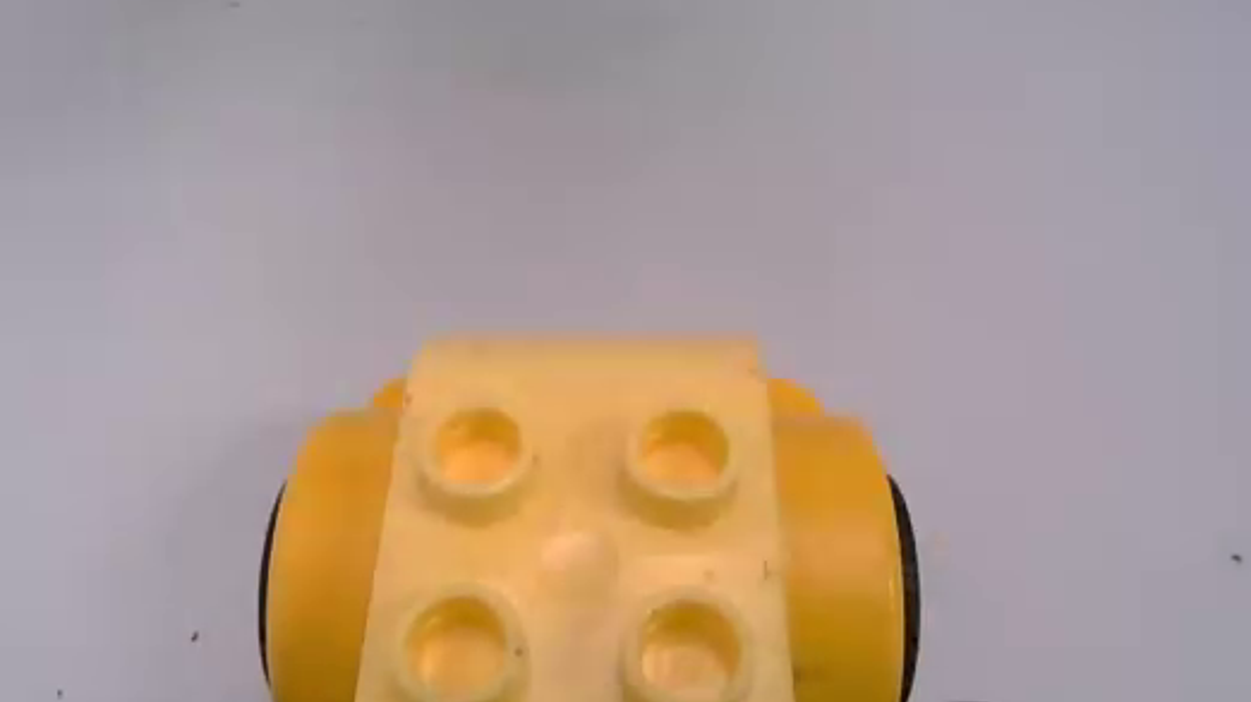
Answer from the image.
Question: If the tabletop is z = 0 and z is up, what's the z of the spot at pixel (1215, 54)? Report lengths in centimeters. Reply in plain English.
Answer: It's 0.0 centimetres up.

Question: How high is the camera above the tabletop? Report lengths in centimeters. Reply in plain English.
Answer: It's 10.7 centimetres up.

